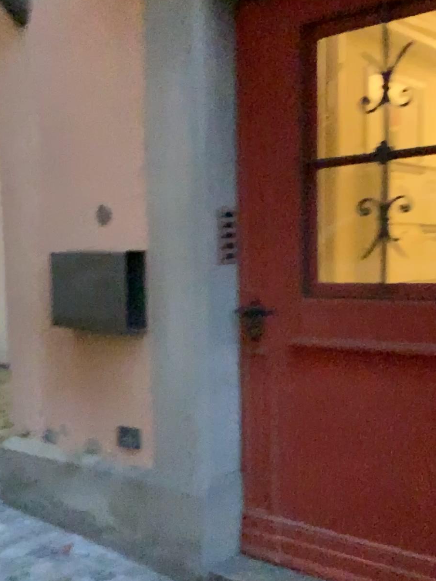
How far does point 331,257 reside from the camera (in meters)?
3.77

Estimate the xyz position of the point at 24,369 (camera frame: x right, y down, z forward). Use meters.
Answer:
(-0.80, 0.33, 3.15)

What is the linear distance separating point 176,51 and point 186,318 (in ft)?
2.87

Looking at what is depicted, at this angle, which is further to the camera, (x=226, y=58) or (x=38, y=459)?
(x=38, y=459)

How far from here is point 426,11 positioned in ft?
7.31

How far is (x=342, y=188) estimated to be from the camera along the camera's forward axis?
12.5 feet

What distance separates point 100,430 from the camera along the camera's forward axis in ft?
9.51

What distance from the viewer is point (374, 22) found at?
91.9 inches

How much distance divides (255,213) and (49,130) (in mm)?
924

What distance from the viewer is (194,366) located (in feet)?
8.41

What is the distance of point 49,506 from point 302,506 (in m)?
1.08

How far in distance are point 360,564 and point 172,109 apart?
62.2 inches

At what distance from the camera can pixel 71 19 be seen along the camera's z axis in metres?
2.87

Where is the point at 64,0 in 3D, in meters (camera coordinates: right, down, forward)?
(-0.57, -1.07, 2.89)

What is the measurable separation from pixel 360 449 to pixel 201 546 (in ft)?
2.11

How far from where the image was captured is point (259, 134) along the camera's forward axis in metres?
2.59

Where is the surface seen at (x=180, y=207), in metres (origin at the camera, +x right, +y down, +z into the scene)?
(-0.13, -0.28, 2.56)

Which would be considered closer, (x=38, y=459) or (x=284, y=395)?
(x=284, y=395)

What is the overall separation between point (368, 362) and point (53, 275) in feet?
3.99

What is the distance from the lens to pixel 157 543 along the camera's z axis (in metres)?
2.67
